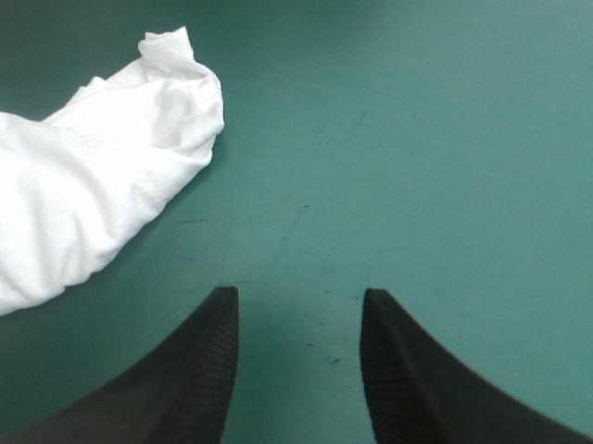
From the camera's point of view, is the spot at (261,215) more than 100 millimetres away? (yes/no) Answer: Yes.
Quick one: depth of the spot at (155,277)? Answer: 289 millimetres.
Is it the spot at (283,387) or the spot at (430,33) that's farther from the camera? Answer: The spot at (430,33).
